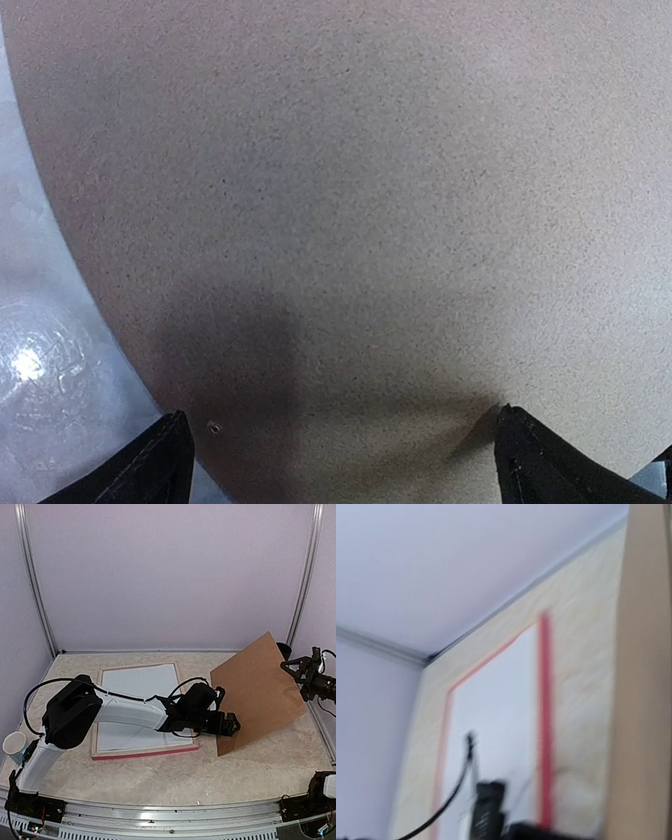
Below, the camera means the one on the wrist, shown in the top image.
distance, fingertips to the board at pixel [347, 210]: 2.4in
